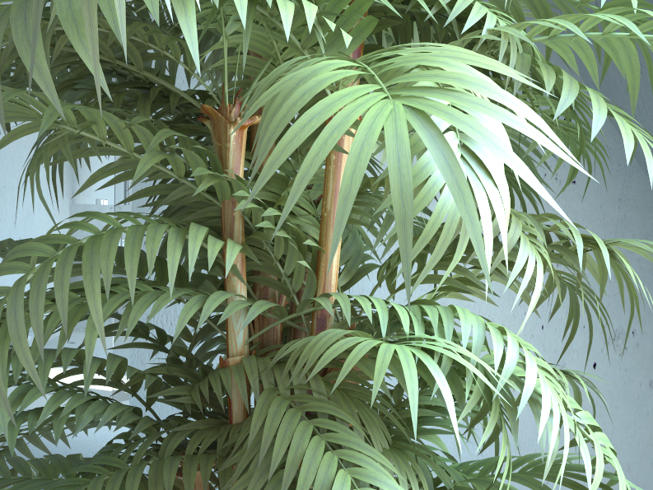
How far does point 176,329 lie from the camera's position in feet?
2.25

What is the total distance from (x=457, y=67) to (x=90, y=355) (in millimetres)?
435

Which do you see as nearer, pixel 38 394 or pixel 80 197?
pixel 38 394

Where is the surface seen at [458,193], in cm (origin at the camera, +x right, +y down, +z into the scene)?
(6, -2, 31)

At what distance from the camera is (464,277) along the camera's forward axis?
0.83m

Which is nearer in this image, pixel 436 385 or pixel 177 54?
pixel 436 385

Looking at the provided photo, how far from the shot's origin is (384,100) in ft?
1.21

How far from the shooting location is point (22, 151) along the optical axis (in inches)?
72.0

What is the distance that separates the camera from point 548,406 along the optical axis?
1.99ft

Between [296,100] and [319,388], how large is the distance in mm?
382

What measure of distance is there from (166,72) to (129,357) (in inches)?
28.6

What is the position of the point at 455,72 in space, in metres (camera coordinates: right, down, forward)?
(0.06, -0.09, 0.37)

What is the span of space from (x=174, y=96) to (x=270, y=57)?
0.36 ft

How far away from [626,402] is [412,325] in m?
1.40

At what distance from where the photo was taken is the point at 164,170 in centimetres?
71

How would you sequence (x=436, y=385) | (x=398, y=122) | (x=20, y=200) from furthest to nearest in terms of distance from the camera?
(x=20, y=200), (x=436, y=385), (x=398, y=122)

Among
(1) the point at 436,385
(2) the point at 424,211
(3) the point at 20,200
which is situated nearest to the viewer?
(1) the point at 436,385

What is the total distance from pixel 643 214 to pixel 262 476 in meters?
1.60

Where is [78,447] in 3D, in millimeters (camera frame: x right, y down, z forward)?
(-636, 520, 1858)

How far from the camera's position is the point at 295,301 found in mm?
763

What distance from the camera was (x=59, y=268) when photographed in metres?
0.60

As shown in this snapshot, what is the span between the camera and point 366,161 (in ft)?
1.02

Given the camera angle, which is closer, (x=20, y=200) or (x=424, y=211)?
(x=424, y=211)
